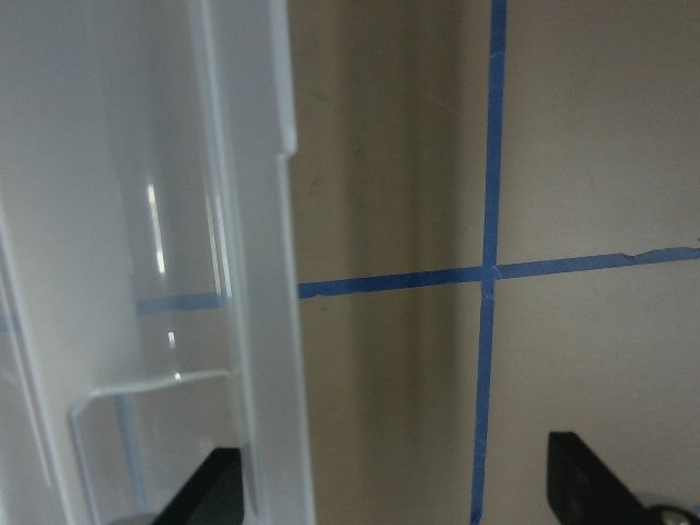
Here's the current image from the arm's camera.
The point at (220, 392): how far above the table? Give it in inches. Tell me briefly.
Its height is 0.0 inches.

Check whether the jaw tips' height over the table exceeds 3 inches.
yes

